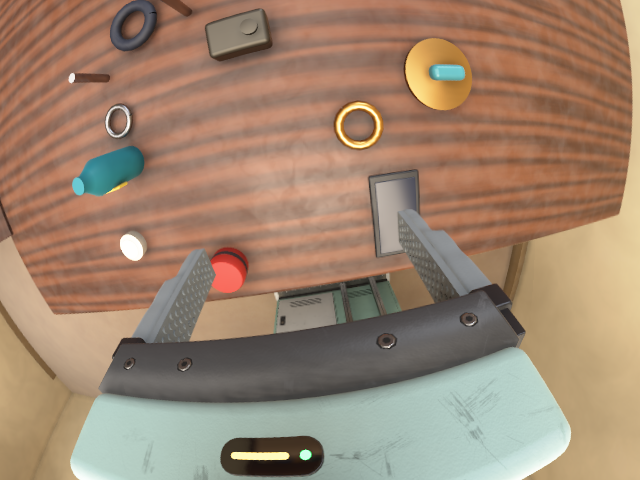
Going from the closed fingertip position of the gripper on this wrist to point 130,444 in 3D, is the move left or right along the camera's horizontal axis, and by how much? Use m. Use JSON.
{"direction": "left", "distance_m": 0.030}

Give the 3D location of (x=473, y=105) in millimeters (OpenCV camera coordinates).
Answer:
(268, -235, 386)

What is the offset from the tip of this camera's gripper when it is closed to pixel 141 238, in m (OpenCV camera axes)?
(-0.341, -0.006, 0.308)

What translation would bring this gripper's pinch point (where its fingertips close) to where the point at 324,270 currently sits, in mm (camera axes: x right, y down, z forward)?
(19, 56, 370)

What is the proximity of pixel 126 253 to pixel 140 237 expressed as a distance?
0.157 ft

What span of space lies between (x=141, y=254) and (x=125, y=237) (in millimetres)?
48

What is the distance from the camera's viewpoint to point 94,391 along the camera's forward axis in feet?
7.126

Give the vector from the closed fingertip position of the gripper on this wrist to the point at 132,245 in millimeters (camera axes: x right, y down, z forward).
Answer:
(-354, 8, 294)

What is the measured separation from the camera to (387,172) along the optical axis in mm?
440

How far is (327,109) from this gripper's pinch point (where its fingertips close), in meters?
0.313

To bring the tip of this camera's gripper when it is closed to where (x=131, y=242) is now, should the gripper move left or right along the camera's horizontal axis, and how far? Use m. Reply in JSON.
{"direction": "left", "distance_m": 0.355}

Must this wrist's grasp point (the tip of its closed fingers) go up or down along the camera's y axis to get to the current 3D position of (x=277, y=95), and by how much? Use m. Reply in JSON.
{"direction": "up", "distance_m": 0.223}

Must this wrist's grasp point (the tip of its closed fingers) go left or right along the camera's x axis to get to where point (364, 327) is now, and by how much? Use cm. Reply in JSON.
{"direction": "right", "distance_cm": 2.1}

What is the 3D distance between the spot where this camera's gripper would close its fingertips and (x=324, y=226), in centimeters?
32.9

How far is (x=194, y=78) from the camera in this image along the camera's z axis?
0.349m

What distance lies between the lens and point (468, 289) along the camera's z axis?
0.266 ft

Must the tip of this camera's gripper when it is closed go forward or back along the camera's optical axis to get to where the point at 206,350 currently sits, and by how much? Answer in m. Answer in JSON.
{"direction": "back", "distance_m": 0.089}

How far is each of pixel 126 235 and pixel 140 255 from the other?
0.049 m

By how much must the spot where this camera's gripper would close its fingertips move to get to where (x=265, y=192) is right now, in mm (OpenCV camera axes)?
(-80, -82, 293)

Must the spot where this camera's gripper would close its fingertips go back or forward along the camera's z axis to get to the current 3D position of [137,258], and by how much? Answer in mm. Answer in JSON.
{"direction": "forward", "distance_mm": 312}
